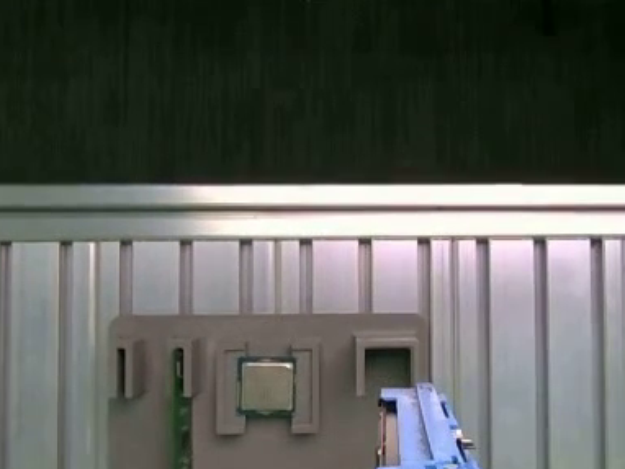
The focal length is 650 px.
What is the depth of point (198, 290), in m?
0.428
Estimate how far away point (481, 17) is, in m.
1.283
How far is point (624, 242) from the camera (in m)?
0.446
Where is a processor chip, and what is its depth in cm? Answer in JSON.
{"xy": [265, 379], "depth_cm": 40.7}
